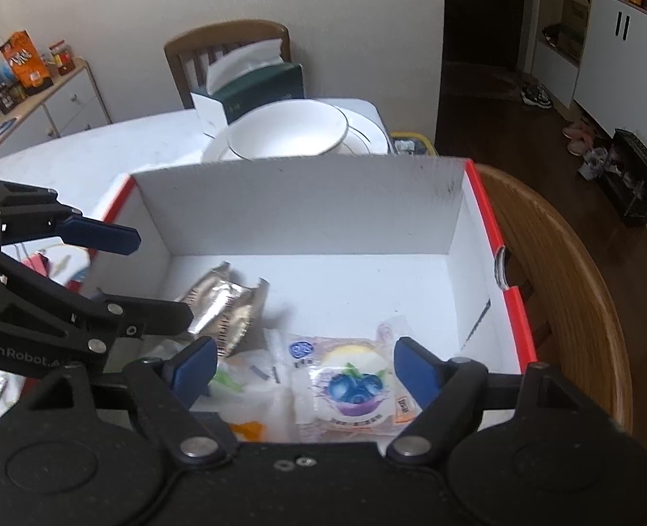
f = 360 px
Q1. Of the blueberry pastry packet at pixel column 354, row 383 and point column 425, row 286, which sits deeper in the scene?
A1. point column 425, row 286

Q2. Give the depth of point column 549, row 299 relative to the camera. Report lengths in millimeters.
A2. 316

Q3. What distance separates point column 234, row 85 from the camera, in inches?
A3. 17.4

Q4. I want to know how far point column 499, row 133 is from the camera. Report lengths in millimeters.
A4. 1838

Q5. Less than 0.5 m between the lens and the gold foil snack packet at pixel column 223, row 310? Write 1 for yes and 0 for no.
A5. 1

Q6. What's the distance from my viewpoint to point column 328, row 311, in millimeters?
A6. 303

